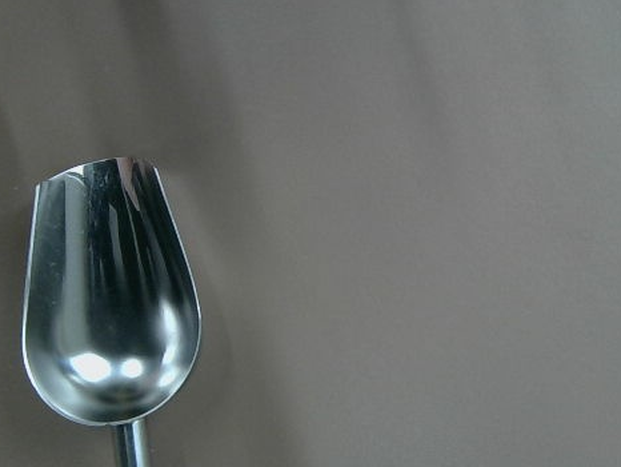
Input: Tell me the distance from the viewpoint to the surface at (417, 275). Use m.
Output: ~0.364 m
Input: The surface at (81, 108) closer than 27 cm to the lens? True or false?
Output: false
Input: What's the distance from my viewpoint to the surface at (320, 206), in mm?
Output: ~367 mm
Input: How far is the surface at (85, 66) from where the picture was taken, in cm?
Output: ~37.5 cm
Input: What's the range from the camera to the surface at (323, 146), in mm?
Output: ~365 mm
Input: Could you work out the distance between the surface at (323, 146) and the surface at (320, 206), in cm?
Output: ~3.6 cm
